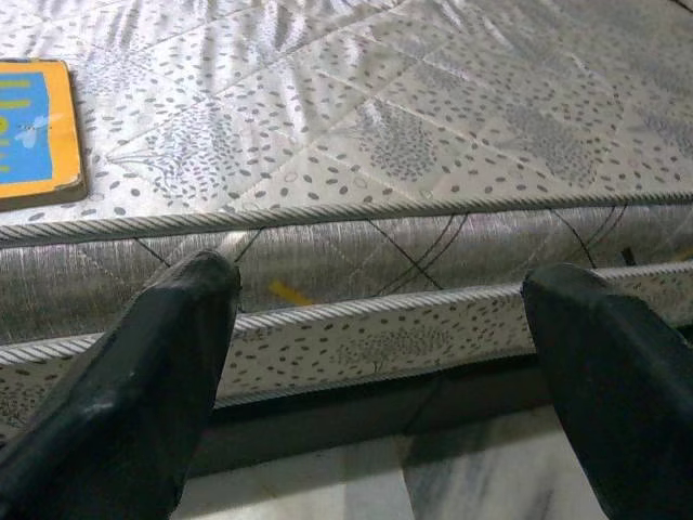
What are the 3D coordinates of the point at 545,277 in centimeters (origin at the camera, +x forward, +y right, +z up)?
(9.4, 4.2, -0.5)

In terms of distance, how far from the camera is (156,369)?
2.35 inches

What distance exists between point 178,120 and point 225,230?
0.399ft

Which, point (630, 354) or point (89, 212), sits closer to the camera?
point (630, 354)

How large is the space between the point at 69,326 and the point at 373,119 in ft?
0.894

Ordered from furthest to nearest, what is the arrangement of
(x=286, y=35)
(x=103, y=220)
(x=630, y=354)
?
(x=286, y=35) > (x=103, y=220) > (x=630, y=354)

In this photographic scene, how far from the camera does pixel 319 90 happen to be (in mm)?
395

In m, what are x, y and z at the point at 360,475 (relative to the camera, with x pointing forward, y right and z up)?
(0.593, 0.016, -0.298)

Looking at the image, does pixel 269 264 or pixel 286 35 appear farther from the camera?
pixel 286 35

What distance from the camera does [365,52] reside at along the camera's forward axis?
45.5cm

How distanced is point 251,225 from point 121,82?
0.196 meters

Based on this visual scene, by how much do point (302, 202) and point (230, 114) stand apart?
0.113m

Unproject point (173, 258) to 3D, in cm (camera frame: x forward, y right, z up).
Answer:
(26.8, -10.6, -0.2)

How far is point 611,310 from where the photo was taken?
0.071m

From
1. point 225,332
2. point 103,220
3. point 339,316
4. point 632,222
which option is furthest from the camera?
point 632,222

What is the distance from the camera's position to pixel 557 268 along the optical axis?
9.4 cm

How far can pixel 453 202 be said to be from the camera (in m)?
0.316

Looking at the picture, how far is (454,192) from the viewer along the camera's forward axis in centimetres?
33.3

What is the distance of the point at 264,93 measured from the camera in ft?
1.247

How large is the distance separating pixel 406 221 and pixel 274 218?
0.092m

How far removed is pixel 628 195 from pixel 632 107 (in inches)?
6.86

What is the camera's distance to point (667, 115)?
46.7cm

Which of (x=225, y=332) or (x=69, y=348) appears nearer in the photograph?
(x=225, y=332)
